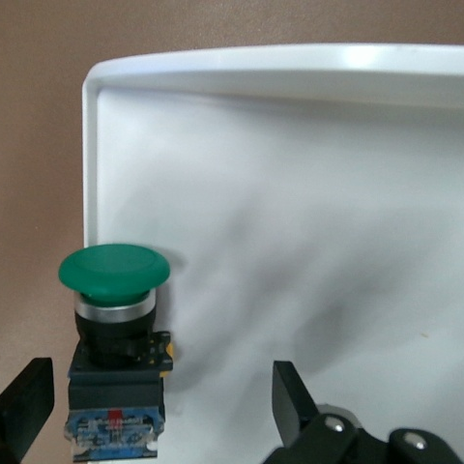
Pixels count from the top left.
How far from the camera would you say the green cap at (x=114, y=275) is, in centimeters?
About 12.9 centimeters.

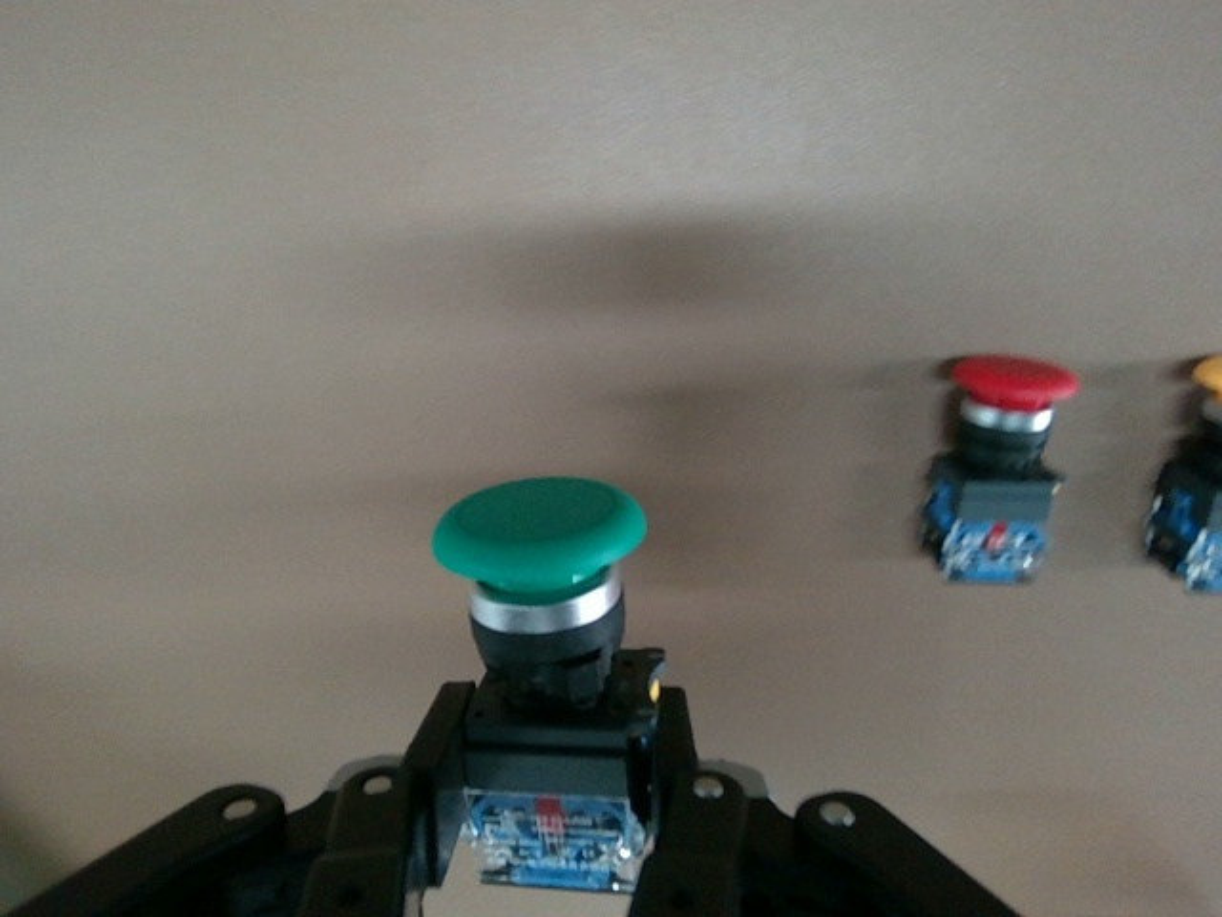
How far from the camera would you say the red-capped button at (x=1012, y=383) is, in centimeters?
About 24.4 centimeters.

